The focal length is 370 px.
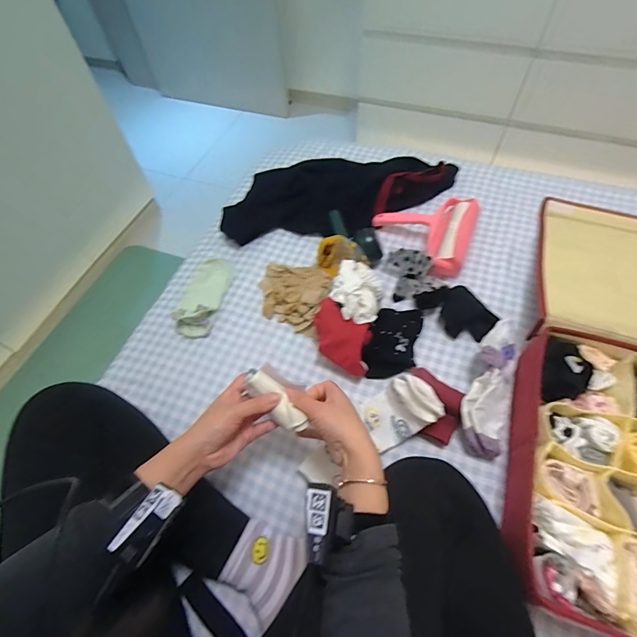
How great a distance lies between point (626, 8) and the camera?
3.569ft

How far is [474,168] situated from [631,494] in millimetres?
695

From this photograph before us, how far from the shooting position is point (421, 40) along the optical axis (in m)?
1.419

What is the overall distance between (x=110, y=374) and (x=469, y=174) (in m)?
0.850

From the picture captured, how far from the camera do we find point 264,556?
0.462 meters

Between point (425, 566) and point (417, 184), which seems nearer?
point (425, 566)

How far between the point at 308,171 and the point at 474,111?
1055mm

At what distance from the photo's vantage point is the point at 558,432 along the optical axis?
1.518ft

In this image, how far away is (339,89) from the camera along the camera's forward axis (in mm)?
1720

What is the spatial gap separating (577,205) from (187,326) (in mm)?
837

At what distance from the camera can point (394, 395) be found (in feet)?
1.789

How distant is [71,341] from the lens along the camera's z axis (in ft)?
4.045

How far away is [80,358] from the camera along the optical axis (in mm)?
1262

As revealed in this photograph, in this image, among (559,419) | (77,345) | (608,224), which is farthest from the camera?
(77,345)

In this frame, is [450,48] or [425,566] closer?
[425,566]

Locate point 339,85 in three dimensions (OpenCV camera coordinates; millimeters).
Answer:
(96, -1090, 1712)

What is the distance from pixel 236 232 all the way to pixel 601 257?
0.701 m

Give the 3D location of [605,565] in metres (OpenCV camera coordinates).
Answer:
(0.308, 0.265, 0.392)

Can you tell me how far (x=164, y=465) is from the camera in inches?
15.62

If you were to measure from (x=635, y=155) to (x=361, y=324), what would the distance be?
1436mm

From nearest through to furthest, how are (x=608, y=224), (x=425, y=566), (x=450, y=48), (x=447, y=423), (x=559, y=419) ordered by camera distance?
(x=425, y=566) → (x=559, y=419) → (x=447, y=423) → (x=608, y=224) → (x=450, y=48)

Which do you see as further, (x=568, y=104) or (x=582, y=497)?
(x=568, y=104)

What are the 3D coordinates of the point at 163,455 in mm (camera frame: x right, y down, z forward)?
(-170, 151, 403)
